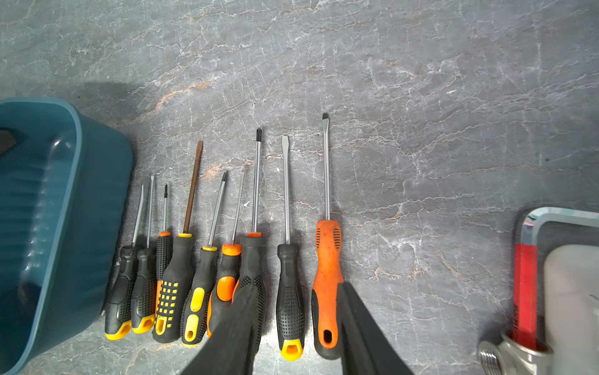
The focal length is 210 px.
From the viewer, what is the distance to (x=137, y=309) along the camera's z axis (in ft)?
0.69

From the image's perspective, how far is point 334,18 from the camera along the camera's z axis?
0.23 metres

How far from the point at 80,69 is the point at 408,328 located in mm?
509

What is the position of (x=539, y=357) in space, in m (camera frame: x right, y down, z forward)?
(0.161, 0.108, 0.138)

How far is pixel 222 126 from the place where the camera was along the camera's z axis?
0.24 meters

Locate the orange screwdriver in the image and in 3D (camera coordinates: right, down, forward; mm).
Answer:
[327, 259], at (28, 61, 178)

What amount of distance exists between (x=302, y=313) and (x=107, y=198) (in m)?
0.23

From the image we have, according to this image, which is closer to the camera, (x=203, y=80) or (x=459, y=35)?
(x=459, y=35)

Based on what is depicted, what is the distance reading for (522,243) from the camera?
0.522 ft

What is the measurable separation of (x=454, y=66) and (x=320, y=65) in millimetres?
128

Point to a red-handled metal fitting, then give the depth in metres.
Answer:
(524, 282), 0.155 metres

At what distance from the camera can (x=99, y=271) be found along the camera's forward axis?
228 mm

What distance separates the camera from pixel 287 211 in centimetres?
20.5

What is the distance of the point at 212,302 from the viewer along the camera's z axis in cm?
19.4

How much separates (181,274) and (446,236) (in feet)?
0.81

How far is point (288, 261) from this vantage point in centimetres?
18.9

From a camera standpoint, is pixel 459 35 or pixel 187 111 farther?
pixel 187 111

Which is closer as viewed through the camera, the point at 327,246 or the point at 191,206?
the point at 327,246

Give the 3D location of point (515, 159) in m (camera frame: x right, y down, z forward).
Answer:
(0.186, -0.017, 0.176)

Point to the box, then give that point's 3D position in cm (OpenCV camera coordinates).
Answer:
(65, 211), at (-20.7, 2.5, 18.9)
